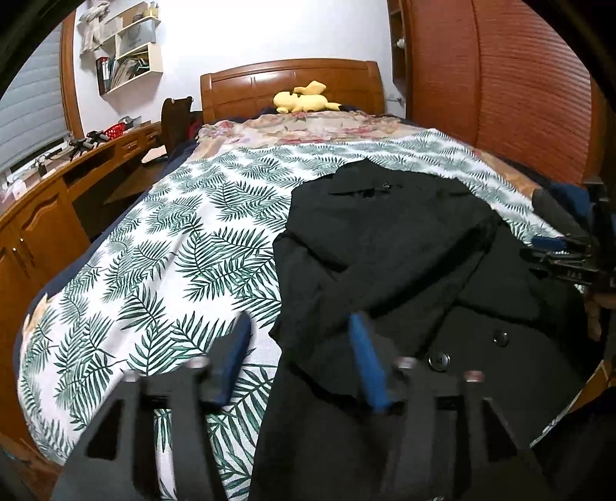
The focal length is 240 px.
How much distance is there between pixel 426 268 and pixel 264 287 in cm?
20.2

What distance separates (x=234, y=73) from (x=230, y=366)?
75.97 inches

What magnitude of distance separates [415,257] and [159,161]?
148.7 cm

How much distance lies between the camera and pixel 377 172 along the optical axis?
0.530m

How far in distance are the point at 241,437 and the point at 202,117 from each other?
1.898 metres

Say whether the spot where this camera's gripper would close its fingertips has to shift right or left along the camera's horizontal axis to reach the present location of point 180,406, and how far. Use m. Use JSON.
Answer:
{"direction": "left", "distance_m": 0.034}

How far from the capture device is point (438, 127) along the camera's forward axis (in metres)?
1.081

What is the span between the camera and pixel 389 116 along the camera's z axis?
4.496ft

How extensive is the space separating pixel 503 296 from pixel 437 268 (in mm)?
99

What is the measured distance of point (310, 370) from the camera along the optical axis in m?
0.180

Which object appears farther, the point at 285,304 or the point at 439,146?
the point at 439,146

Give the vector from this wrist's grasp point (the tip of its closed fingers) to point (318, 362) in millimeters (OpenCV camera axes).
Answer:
(15, 53, 58)

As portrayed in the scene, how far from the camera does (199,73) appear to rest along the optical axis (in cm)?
127.0

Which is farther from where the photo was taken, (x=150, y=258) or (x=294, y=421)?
(x=150, y=258)

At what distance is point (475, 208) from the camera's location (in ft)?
1.134

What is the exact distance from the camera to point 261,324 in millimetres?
241

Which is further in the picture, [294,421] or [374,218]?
[374,218]

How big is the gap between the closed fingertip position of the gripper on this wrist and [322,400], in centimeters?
8.1

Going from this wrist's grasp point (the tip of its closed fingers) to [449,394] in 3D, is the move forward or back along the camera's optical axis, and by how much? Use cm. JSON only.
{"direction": "back", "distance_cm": 7.1}

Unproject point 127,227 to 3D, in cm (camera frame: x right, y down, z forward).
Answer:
(-43.7, -8.0, 47.7)

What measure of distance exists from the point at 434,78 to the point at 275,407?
1.622 metres

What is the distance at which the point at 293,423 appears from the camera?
141mm

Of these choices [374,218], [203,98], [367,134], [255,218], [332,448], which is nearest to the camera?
[332,448]

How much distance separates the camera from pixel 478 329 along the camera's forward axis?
7.63 inches

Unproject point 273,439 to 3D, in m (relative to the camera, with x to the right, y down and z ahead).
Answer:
(-0.019, 0.122, 0.127)

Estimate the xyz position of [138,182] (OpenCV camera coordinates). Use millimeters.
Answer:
(-879, -417, 1020)

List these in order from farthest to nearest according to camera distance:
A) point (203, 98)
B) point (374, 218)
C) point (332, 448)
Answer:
point (203, 98) → point (374, 218) → point (332, 448)
